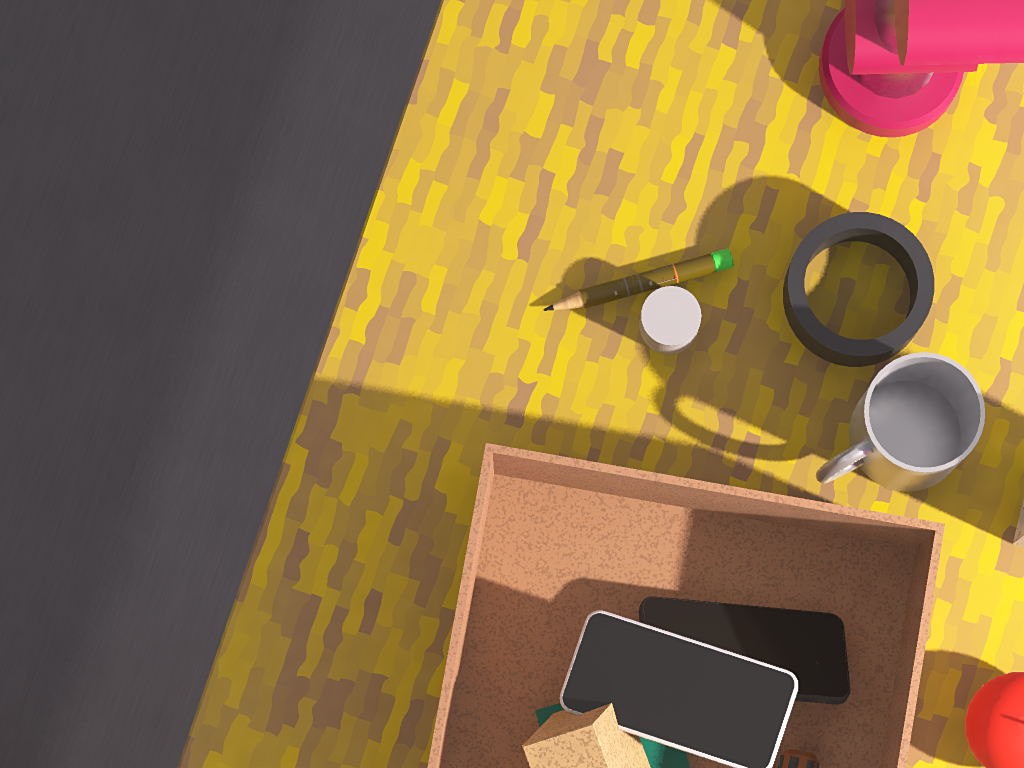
[request] How far away from the viewer does the phone at 680,691 sit?
1: 2.3 m
2: 1.0 m
3: 1.5 m
4: 3.7 m
[reply] 1
[request] the depth at the mug at 912,424?
1: 5.2 m
2: 3.5 m
3: 2.4 m
[reply] 3
[request] In this picture, how far from the camera is the marker at 647,281?
1: 2.4 m
2: 1.3 m
[reply] 1
[request] What is the direct line distance between the mug at 912,424 and the marker at 647,281?
1: 0.2 m
2: 0.1 m
[reply] 1
